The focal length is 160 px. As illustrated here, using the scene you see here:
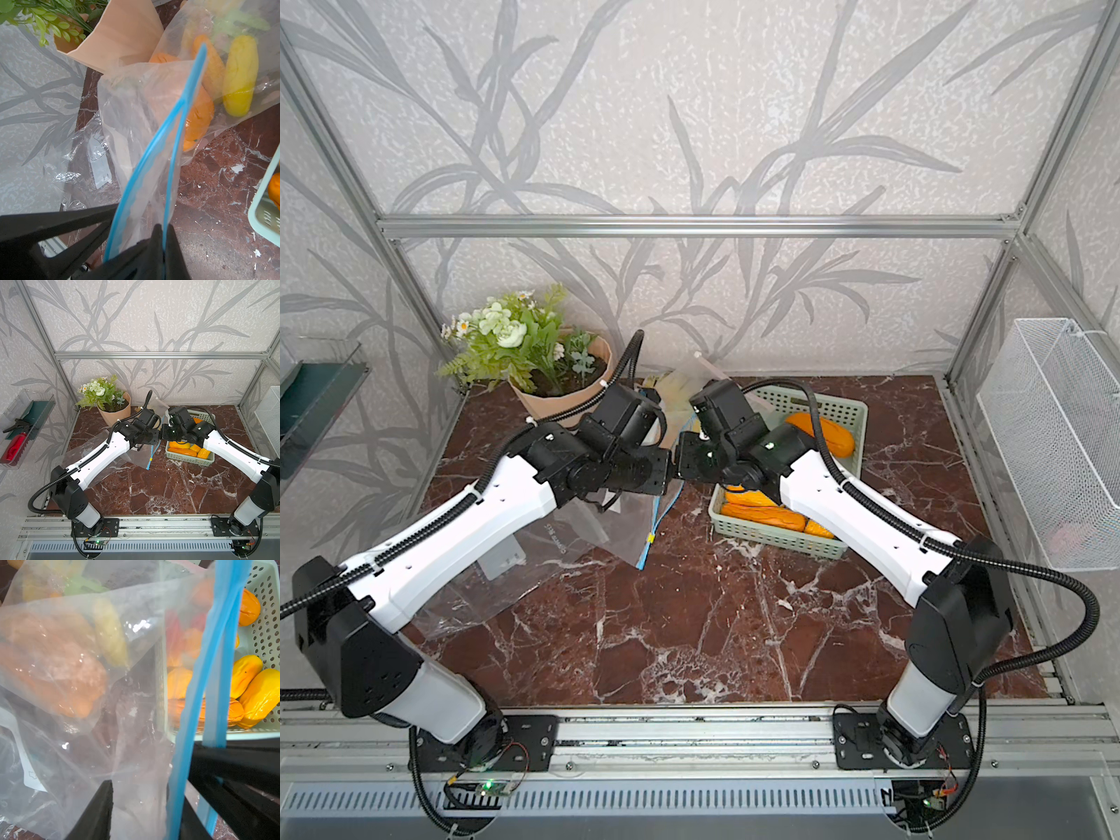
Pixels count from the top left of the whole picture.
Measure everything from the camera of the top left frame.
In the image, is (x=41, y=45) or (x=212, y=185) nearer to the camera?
(x=212, y=185)

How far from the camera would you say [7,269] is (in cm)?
10.1

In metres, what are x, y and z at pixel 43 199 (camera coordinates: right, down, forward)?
(-0.345, 0.203, 0.632)

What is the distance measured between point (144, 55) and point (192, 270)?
0.41 metres

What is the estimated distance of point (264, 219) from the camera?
0.18m

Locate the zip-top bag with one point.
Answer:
(144, 116)

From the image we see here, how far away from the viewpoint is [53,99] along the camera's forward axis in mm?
613

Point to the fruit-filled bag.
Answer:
[239,72]

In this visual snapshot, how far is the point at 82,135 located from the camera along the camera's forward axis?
1.820 ft

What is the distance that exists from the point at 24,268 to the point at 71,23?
1.219ft

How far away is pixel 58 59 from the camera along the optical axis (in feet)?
1.99

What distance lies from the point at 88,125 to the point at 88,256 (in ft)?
1.44

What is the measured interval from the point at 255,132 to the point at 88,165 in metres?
0.46

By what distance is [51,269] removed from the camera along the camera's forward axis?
0.394ft

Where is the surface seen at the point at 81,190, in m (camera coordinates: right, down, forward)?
(-0.180, 0.150, 0.533)

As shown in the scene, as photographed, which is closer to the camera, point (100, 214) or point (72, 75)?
point (100, 214)

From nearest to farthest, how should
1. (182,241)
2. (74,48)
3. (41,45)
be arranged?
(182,241)
(74,48)
(41,45)

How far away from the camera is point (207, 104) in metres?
0.21

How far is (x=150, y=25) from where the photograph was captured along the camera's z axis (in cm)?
31.1
